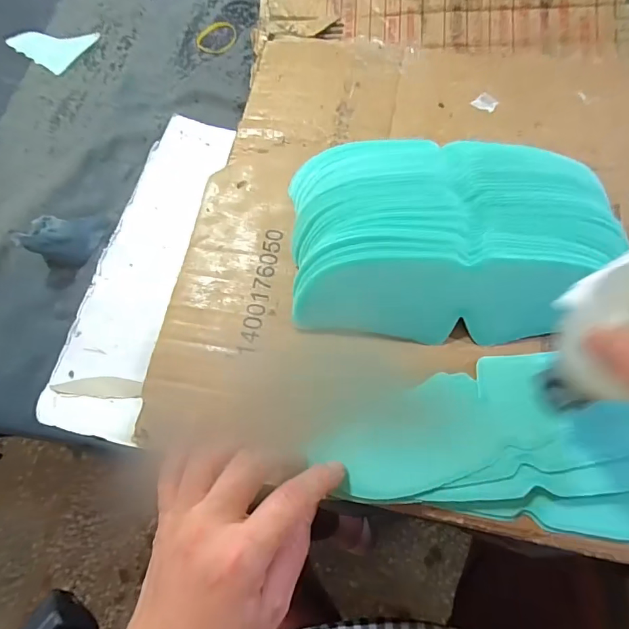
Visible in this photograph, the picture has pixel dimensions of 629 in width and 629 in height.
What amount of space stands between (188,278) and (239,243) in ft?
0.165

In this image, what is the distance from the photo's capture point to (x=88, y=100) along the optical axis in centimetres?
42.9

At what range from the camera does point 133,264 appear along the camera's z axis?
360 mm

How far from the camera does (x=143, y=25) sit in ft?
1.532

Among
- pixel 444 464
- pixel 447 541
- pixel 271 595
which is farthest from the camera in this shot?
pixel 447 541

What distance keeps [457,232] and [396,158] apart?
82 mm

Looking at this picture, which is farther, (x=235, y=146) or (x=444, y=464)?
(x=235, y=146)

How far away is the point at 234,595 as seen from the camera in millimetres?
210

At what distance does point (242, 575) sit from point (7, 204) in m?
0.376

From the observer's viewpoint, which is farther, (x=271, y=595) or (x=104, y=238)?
(x=104, y=238)

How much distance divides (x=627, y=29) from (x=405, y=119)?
236 millimetres

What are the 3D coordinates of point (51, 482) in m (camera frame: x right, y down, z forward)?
(-0.617, 0.395, 0.987)

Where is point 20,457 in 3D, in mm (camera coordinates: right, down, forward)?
(-734, 357, 1050)

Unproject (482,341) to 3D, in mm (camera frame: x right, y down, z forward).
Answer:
(122, 19, 306)

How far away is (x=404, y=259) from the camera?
0.300m

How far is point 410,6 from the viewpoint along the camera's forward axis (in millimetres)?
431

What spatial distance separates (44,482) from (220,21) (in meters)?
1.034

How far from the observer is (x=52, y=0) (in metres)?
0.492

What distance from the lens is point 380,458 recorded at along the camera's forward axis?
0.918ft

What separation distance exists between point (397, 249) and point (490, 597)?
0.497m

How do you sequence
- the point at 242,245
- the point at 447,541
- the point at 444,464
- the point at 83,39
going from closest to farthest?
the point at 444,464 → the point at 242,245 → the point at 83,39 → the point at 447,541

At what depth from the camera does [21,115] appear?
424 millimetres

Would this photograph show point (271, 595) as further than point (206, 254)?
No
